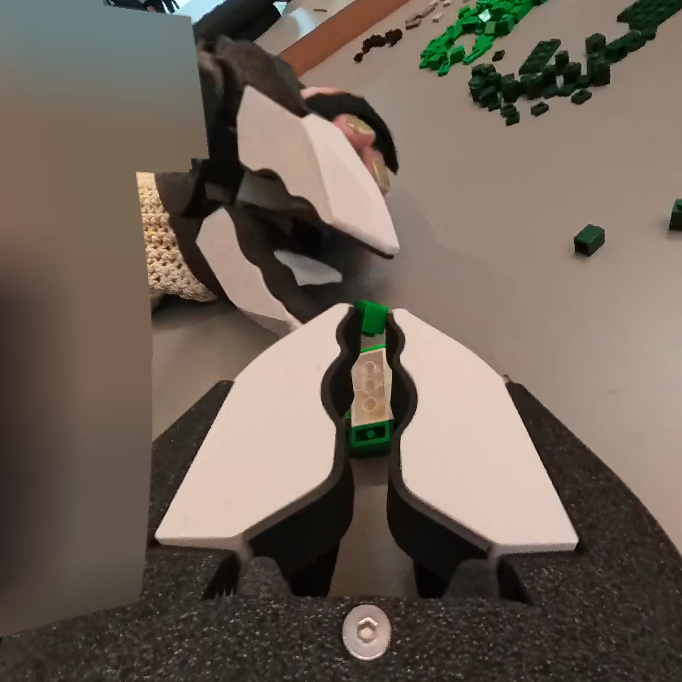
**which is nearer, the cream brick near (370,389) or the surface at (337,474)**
The surface at (337,474)

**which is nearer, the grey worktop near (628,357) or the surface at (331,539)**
The surface at (331,539)

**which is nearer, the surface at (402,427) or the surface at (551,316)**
The surface at (402,427)

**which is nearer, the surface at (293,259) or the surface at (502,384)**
The surface at (502,384)

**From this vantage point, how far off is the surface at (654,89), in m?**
0.211 metres

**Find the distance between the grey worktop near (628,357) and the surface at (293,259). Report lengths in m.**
0.148 metres

